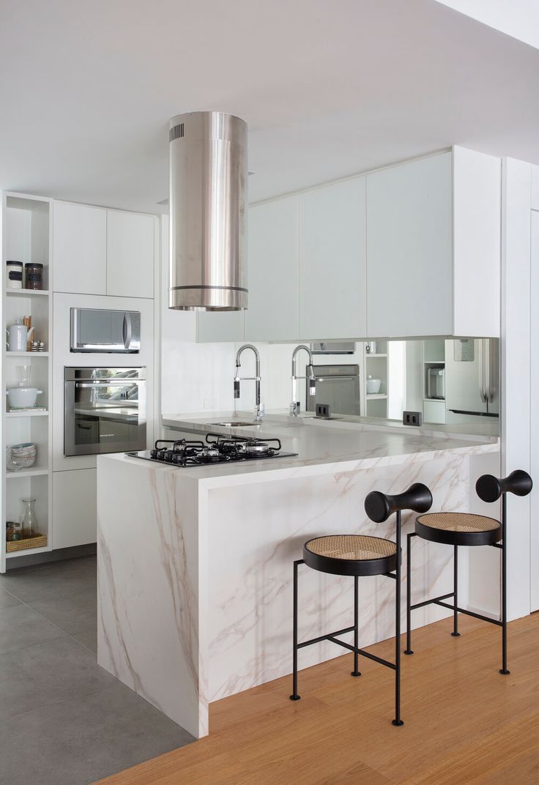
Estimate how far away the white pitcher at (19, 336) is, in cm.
439.1
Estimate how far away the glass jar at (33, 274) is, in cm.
445.3
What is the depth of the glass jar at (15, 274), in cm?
439.5
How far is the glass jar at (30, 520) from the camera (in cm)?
450.8
